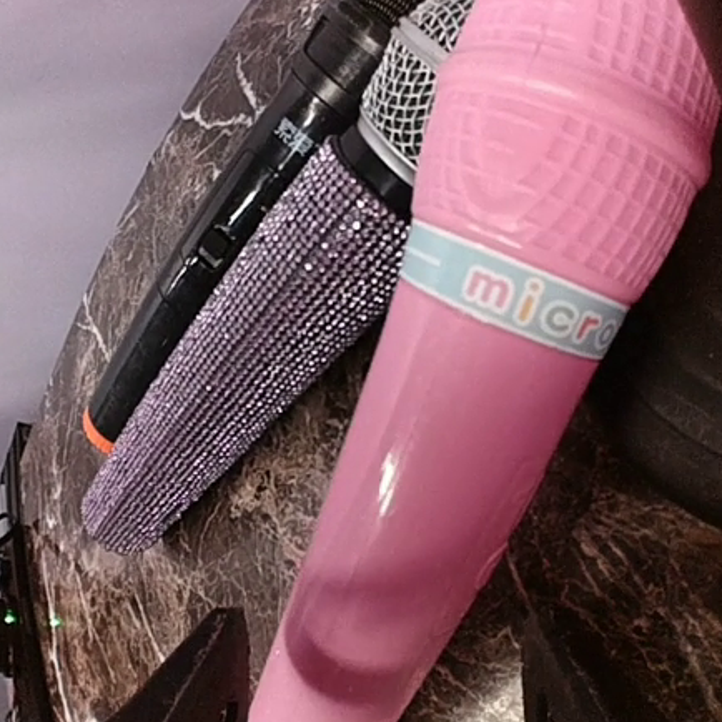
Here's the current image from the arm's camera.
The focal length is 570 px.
**To keep a tool well away from the black microphone near (311, 108), on which side of the pink microphone near (563, 170) should it wait, left or right in the image?**
right

**To shift a digital zoom from framing the pink microphone near (563, 170) to framing the black microphone near (311, 108), which horizontal direction must the view pan in the image, right or left?**
left

**Would a camera move just long enough to touch the pink microphone near (563, 170) be too short to touch the purple glitter microphone near (311, 278)?**
yes

**A horizontal line sweeps down the photo from the top edge. Which of the purple glitter microphone near (311, 278) or the black microphone near (311, 108) does it touch first?**
the black microphone

